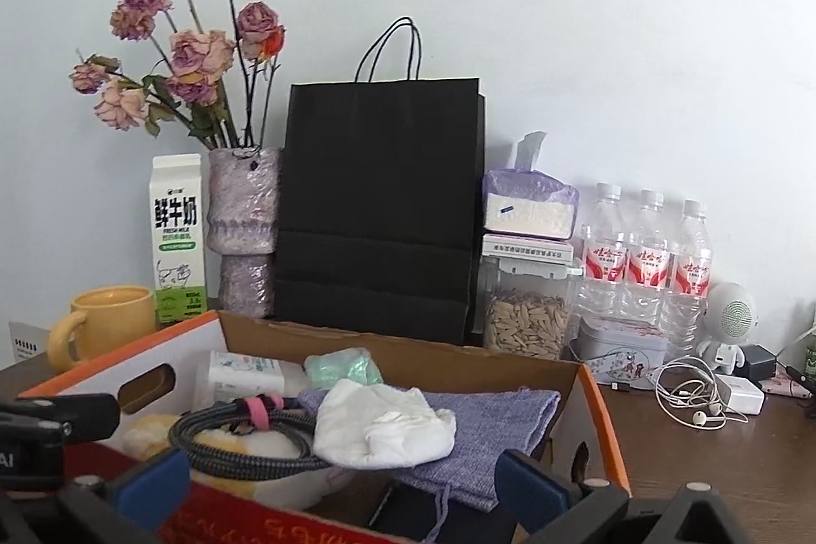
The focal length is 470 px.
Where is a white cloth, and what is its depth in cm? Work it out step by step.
Location: (368, 425)
Opposite edges: (317, 419), (453, 438)
Apparent size = √((453 - 317)² + (438 - 419)²) = 137 px
Physical size ≈ 7.2 cm
Distance = focal length · physical size / apparent size = 470 · 7.2 / 137 = 24.7 cm
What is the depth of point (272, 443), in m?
0.252
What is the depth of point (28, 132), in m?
0.900
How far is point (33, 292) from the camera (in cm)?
103.4
